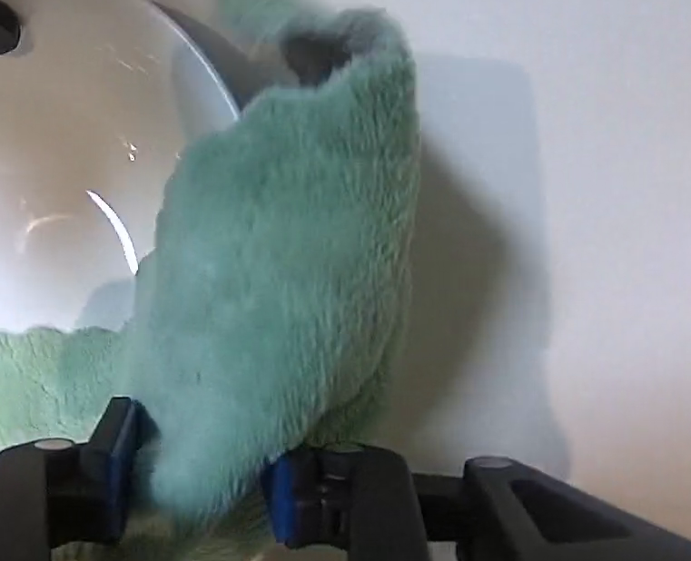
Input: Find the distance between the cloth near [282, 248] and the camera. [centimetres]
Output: Close to 12.2 cm.
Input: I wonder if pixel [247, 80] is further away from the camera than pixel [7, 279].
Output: Yes.
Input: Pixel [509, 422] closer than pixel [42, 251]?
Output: No.
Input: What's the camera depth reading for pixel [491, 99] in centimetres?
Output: About 25.3 cm.
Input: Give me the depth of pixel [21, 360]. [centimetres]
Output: Estimated at 18.2 cm.
